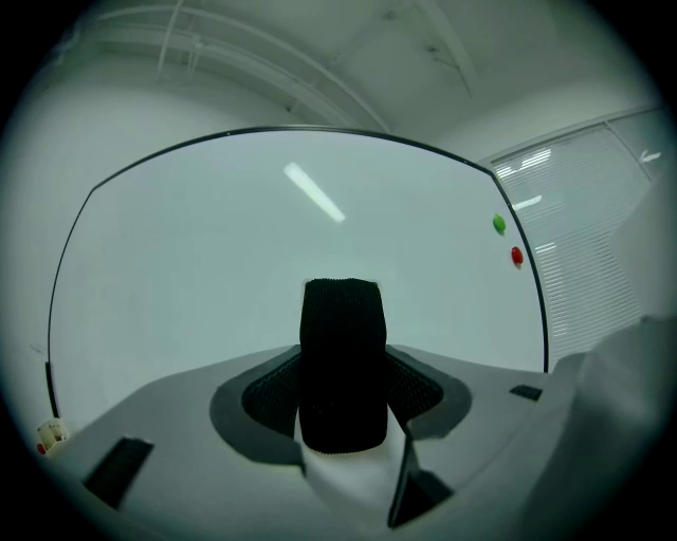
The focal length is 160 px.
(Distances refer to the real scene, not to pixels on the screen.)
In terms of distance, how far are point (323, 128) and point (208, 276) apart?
276mm

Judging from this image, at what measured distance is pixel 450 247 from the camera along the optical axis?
16.4 cm

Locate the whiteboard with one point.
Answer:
(189, 275)

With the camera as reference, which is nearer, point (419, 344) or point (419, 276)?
point (419, 344)

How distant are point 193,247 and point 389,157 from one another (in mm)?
276

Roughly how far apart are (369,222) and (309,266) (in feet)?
0.251

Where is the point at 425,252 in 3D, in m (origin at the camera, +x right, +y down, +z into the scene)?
(0.089, -0.019, 0.157)

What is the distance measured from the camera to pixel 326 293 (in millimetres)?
96

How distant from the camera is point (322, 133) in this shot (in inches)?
8.17

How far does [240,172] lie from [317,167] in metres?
0.098

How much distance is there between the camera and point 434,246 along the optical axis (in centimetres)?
16.1

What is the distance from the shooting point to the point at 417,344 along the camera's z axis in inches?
4.91

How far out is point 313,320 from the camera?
0.297 ft

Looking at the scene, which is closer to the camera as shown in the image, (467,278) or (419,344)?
(419,344)

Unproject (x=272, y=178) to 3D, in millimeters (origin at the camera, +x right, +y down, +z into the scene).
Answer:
(-80, -108, 163)

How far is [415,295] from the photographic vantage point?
139mm

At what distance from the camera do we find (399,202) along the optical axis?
6.86 inches
